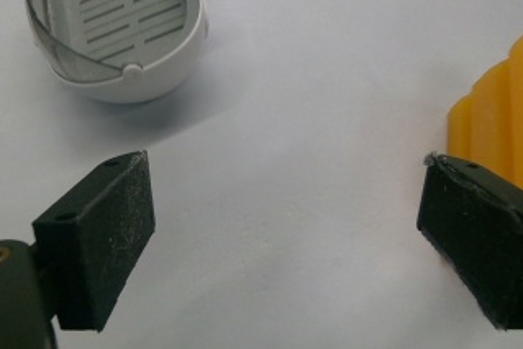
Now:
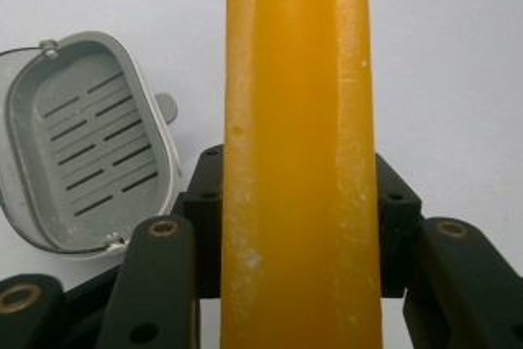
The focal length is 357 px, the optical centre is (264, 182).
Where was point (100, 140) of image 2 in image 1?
[130, 1]
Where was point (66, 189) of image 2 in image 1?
[88, 41]
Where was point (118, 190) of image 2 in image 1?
[141, 41]
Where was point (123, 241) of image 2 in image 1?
[141, 66]
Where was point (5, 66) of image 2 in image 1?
out of view
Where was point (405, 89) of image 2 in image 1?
[426, 23]
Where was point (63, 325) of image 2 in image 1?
on the gripper
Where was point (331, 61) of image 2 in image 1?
out of view
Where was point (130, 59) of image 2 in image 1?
out of view
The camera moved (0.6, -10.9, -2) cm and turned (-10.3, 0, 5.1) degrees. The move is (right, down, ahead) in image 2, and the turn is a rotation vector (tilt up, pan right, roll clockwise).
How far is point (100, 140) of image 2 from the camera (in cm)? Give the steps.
Same point in image 1: (130, 1)
Lens distortion: small
Without the rotation = (130, 1) rotated by (10.3, 0, -5.1) degrees = (94, -74)
Parallax in y = -74 - 140 = -214 px
Pixels from centre = -74 - 182 = -256 px
Depth = (focal length × move down - pixels from centre × move ahead) / parallax = (357 × (-10.9) - (-256) × (-2)) / (-214) = (-3891.3 - 512) / (-214) = -4403.3 / (-214) = 20.6 cm
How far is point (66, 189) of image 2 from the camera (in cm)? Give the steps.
Same point in image 1: (88, 41)
Lens distortion: small
Without the rotation = (88, 41) rotated by (10.3, 0, -5.1) degrees = (56, -21)
Parallax in y = -21 - 189 = -210 px
Pixels from centre = -21 - 182 = -203 px
Depth = (focal length × move down - pixels from centre × move ahead) / parallax = (357 × (-10.9) - (-203) × (-2)) / (-210) = (-3891.3 - 406) / (-210) = -4297.3 / (-210) = 20.5 cm
